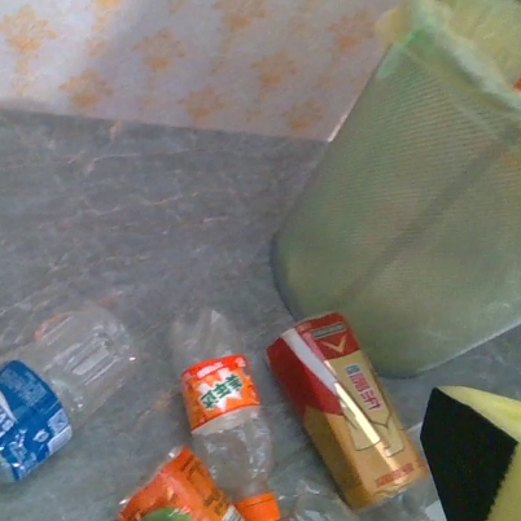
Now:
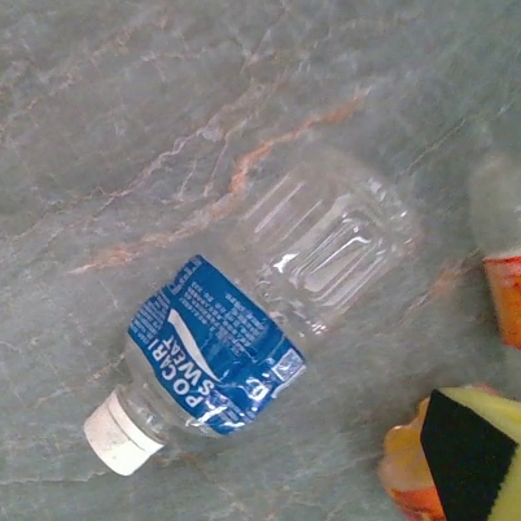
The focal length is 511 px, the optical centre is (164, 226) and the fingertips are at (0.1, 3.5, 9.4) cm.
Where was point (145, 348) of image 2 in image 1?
out of view
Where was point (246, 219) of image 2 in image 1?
[42, 340]
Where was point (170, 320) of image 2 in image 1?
out of view
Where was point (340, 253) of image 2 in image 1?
[94, 354]
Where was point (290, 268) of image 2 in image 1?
[66, 360]
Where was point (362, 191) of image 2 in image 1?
[107, 325]
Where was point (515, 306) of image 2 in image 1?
[191, 400]
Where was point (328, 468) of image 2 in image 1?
out of view
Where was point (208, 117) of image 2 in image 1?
[23, 296]
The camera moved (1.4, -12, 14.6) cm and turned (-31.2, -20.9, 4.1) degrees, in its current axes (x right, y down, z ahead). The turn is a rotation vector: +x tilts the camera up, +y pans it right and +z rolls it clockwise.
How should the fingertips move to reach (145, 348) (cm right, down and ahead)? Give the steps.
Match in image 1: out of view, so can't triangulate
Estimated depth ~ 21.0 cm
Right of the camera = (x - centre x) * depth / focal length = (145 - 164) * 21.0 / 511 = -0.8 cm
Down from the camera = (y - centre y) * depth / focal length = (348 - 226) * 21.0 / 511 = 5.0 cm
From the fingertips = (right, down, depth) - fingertips = (-0.8, 5.0, 21.0) - (0.1, 3.5, 9.4) = (-0.9, 1.5, 11.6) cm
If I closed now, would that point be between the fingertips? no
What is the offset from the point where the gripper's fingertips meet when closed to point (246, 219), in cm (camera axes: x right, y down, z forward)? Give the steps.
Match in image 1: (42, 340)
Lens distortion: small
Corrected for the turn = (42, 340) rotated by (31.2, 20.9, -4.1) degrees = (233, 53)
Parallax in y = 53 - 219 = -166 px
Pixels from centre = 53 - 226 = -173 px
Depth = (focal length * move down - pixels from centre * move ahead) / parallax = (511 * (-12) - (-173) * 14.6) / (-166) = (-6132 - (-2525.8)) / (-166) = -3606.2 / (-166) = 21.7 cm
Right of the camera = (x - centre x) * depth / focal length = (246 - 164) * 21.7 / 511 = 3.5 cm
Down from the camera = (y - centre y) * depth / focal length = (219 - 226) * 21.7 / 511 = -0.3 cm
From the fingertips = (right, down, depth) - fingertips = (3.5, -0.3, 21.7) - (0.1, 3.5, 9.4) = (3.4, -3.8, 12.3) cm
If I closed now, would that point be between the fingertips? no
